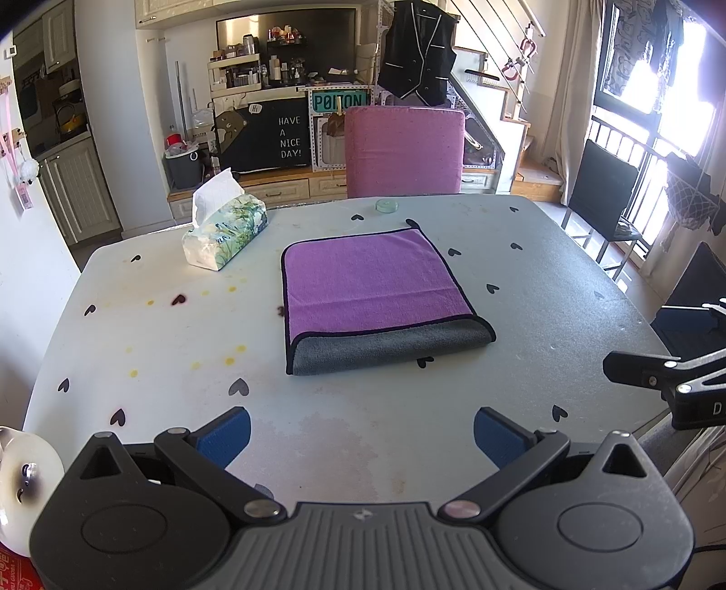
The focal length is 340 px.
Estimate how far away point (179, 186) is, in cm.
195.4
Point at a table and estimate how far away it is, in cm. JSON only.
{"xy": [136, 344], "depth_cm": 46.4}
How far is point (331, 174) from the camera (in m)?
2.094
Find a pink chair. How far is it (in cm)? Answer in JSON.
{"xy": [404, 149], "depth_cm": 182.1}
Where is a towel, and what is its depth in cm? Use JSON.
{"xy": [372, 285], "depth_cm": 55.9}
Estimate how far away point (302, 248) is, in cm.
62.6
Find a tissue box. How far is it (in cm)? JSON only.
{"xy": [224, 231], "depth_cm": 56.5}
